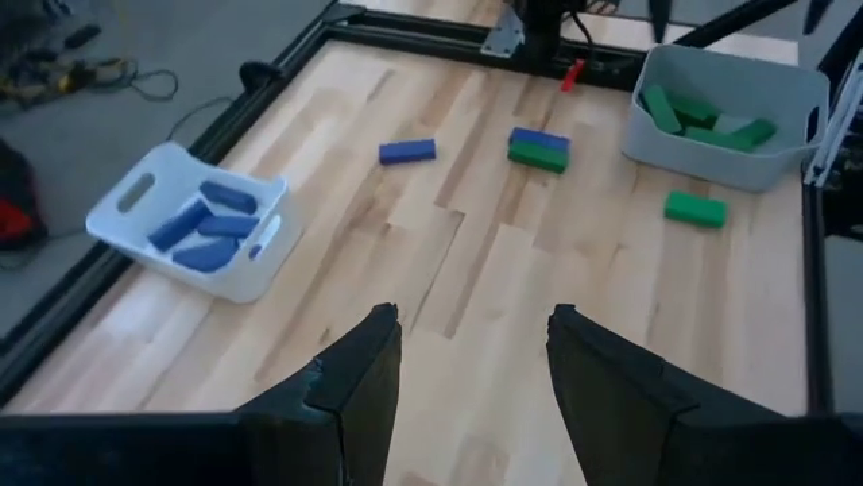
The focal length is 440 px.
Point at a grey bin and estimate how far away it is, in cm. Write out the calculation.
Location: (765, 89)
Edge pixels: (715, 181), (739, 57)
Span in pixels = √((739 − 715)² + (181 − 57)²) = 126 px
Actual span ≈ 15.8 cm
Depth = focal length × actual span ÷ span in pixels = 440 × 15.8 ÷ 126 = 55.2 cm
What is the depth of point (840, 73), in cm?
50.6
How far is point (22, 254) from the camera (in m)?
1.66
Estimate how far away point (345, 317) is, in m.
0.47
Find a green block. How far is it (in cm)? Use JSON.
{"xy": [703, 211], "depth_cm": 48.9}
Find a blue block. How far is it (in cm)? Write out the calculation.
Location: (411, 150)
Edge pixels: (378, 155), (435, 148)
Span in pixels = √((435 − 378)² + (155 − 148)²) = 57 px
Actual span ≈ 7.5 cm
Depth = focal length × actual span ÷ span in pixels = 440 × 7.5 ÷ 57 = 57.9 cm
